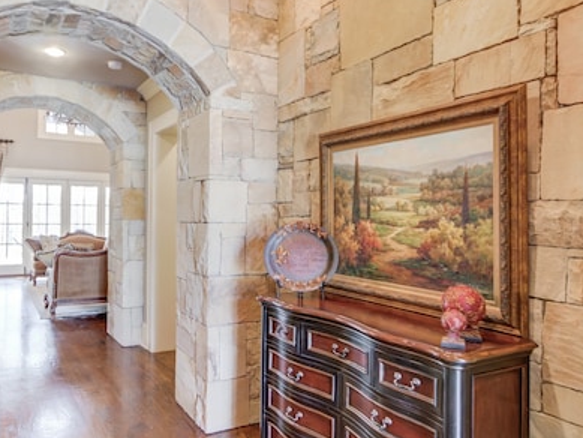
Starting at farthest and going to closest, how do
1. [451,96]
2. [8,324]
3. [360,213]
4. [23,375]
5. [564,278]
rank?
[8,324] > [23,375] > [360,213] > [451,96] > [564,278]

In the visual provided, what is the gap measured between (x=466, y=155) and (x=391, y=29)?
0.84 m

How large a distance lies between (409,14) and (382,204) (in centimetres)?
95

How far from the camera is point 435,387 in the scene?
171 centimetres

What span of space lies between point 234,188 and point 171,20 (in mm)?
1145

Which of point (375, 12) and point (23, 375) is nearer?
point (375, 12)

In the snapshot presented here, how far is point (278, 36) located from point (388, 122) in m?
1.34

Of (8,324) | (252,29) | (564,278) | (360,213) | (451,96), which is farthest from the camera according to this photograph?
(8,324)

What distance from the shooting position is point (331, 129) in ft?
9.07

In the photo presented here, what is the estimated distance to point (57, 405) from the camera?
3183 millimetres

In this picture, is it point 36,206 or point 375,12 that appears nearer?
point 375,12

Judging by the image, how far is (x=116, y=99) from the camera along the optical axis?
4862 mm

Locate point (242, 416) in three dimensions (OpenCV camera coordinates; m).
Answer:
(-0.35, 1.35, 3.13)

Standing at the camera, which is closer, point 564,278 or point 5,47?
point 564,278

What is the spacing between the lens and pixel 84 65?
13.9 feet

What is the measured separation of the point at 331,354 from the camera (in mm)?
2170

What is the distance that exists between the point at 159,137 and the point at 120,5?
2317 mm

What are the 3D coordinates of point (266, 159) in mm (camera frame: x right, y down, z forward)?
(-192, -418, 3183)

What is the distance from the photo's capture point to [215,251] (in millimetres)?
2967

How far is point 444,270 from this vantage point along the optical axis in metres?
2.15

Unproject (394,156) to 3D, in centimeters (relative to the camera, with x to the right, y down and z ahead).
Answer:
(50, -31, 237)

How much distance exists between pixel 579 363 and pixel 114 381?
330 centimetres

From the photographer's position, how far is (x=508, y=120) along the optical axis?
1.88m
